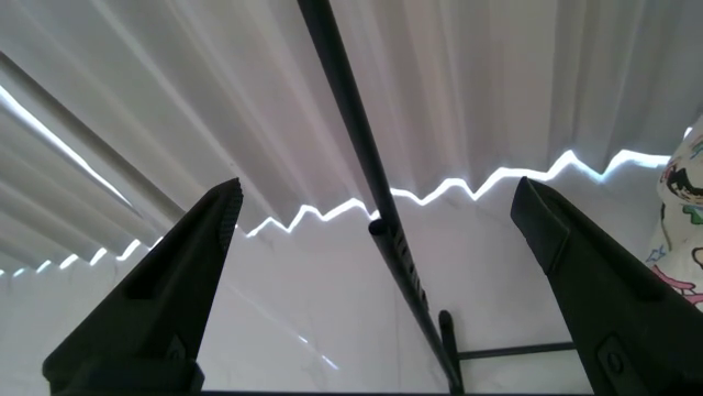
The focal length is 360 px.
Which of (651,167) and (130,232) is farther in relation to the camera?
(130,232)

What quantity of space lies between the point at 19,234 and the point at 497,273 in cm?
190.0

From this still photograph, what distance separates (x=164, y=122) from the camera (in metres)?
1.09

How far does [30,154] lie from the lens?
116.8 cm

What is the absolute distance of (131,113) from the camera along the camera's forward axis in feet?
3.48

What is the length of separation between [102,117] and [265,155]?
49.0 cm

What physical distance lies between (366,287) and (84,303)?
1232mm

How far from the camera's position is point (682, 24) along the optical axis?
2.760 feet

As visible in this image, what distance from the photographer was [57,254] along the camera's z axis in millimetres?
1631

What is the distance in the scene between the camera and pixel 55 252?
161.5 centimetres

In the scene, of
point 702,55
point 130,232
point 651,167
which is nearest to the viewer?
point 702,55

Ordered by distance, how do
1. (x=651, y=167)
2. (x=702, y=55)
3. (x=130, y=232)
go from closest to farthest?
(x=702, y=55) → (x=651, y=167) → (x=130, y=232)

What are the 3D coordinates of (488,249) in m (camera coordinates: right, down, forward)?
(0.448, 0.159, 1.147)

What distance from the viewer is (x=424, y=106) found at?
1.07 m

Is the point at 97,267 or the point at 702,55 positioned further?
the point at 97,267

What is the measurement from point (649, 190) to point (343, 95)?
4.043 ft

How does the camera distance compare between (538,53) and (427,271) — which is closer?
(538,53)

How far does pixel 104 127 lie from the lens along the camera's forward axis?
1095 millimetres

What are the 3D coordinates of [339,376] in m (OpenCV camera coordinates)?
(-0.025, 0.521, 1.052)

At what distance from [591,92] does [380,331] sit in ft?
3.06

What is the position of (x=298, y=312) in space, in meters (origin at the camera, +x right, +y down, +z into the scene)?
(-0.170, 0.382, 1.210)

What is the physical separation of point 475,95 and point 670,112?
0.57 m

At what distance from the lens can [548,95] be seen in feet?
3.35
